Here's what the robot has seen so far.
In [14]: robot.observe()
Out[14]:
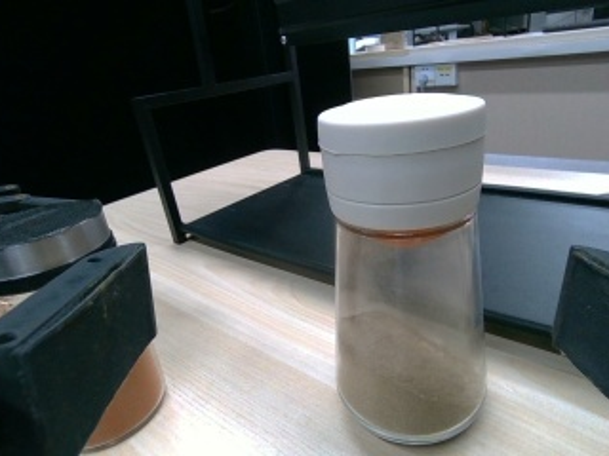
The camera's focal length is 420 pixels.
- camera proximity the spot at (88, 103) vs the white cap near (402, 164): white cap near (402, 164)
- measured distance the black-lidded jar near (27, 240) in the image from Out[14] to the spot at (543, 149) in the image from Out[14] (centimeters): 165
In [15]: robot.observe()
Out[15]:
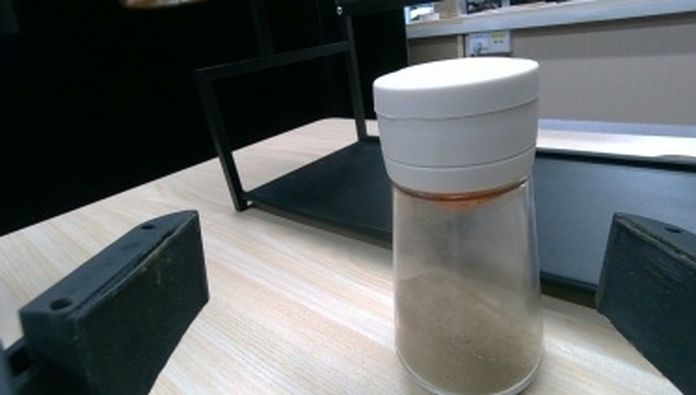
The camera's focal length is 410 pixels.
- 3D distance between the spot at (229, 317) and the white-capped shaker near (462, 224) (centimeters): 17
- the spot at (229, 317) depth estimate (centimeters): 25
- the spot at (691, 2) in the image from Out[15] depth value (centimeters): 114
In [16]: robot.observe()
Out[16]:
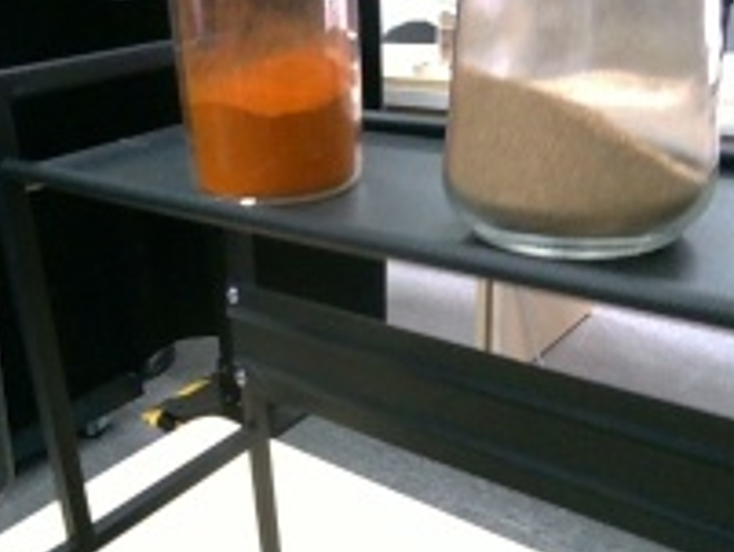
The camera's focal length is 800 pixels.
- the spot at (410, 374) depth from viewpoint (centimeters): 35
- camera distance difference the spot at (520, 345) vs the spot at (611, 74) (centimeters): 179
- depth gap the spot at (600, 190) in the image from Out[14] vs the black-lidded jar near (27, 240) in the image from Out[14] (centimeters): 24
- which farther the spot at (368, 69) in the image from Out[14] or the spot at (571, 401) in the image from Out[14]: spot at (368, 69) in the image from Out[14]
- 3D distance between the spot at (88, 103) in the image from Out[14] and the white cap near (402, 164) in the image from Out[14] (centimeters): 138
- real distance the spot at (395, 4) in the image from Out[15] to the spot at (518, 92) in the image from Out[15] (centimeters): 32
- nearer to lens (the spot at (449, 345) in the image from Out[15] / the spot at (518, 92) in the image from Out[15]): spot at (518, 92) in the image from Out[15]
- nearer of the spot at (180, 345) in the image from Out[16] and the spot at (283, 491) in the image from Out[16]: spot at (283, 491) in the image from Out[16]
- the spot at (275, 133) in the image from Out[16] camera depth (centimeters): 23
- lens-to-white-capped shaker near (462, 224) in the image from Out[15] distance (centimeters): 14
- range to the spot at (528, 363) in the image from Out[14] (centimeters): 20
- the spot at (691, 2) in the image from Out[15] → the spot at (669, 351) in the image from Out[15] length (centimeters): 154
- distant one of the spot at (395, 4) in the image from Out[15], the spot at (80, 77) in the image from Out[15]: spot at (80, 77) in the image from Out[15]
